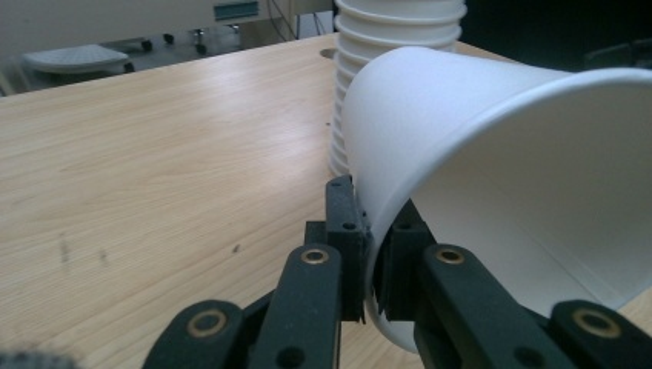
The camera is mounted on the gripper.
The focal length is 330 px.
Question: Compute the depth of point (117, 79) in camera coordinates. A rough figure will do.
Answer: 43cm

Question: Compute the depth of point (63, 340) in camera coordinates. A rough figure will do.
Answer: 18cm

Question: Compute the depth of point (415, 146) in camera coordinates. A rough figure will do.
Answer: 8cm

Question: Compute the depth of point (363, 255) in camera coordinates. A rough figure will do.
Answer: 8cm

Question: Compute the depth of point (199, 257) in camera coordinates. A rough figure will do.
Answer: 23cm

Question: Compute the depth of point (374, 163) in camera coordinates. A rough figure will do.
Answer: 9cm

